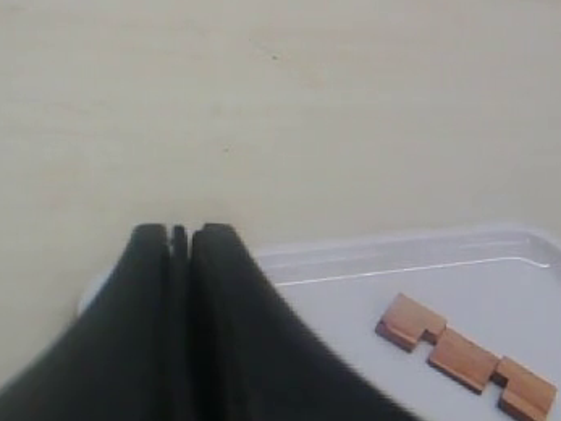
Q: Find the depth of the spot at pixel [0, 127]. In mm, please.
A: 434 mm
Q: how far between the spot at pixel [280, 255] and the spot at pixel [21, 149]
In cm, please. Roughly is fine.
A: 15 cm
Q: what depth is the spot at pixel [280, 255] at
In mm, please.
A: 386 mm
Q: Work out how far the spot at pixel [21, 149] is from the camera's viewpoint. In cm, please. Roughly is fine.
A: 42 cm
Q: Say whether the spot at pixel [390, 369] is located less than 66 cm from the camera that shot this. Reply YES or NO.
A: YES
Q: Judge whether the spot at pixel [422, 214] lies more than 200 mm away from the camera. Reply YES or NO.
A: YES
